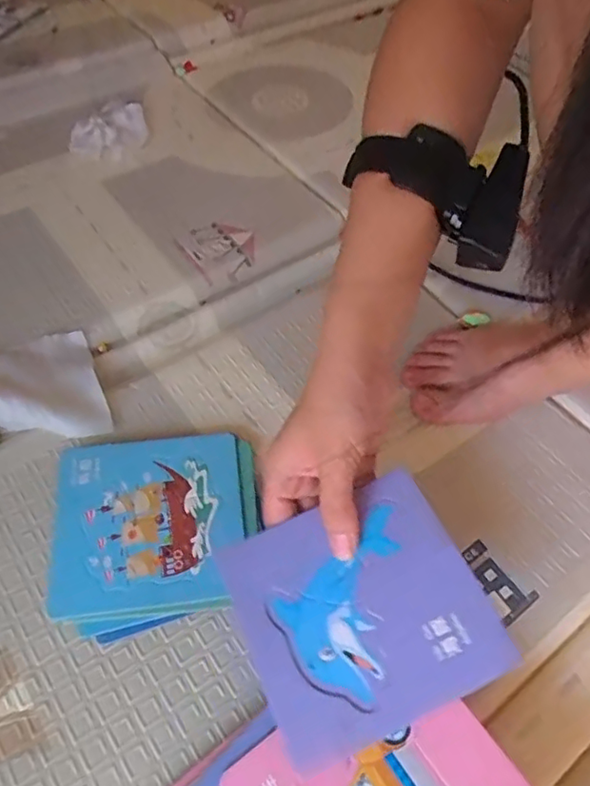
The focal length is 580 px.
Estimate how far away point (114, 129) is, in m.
0.626
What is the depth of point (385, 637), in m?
0.307
